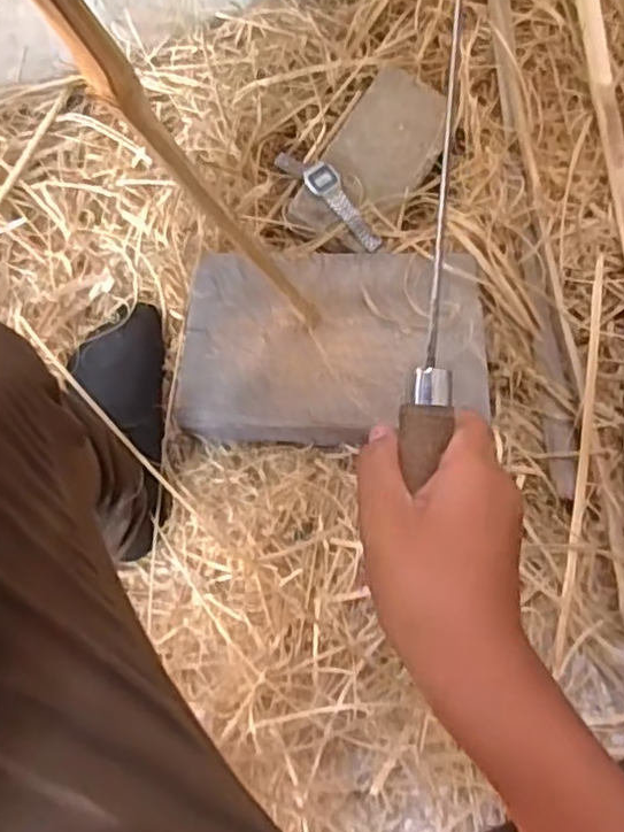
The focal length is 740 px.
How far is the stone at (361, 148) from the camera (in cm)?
77.4
